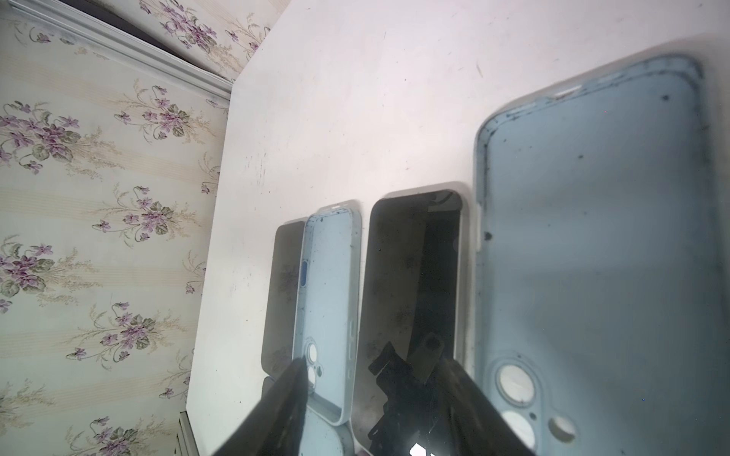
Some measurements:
- the pale blue case at pixel column 592, row 257 left-right relation to gripper: right
- Gripper-view vertical move to the pale blue case at pixel column 592, row 257: up
- forward distance from fingertips along the gripper's pointing direction to the pale blue case at pixel column 592, row 257 (m): 0.021
